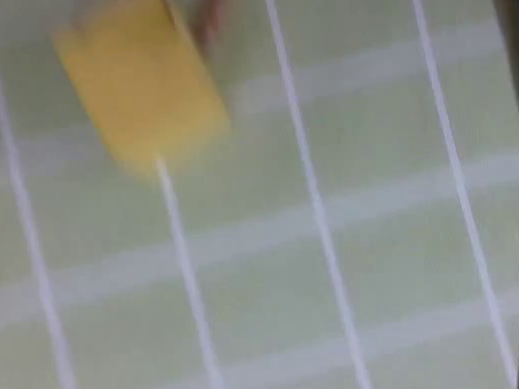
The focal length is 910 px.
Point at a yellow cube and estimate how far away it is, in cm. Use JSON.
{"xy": [130, 58], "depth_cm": 25.6}
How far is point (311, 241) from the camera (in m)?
0.285
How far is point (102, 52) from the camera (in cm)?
25.5
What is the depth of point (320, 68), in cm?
28.4
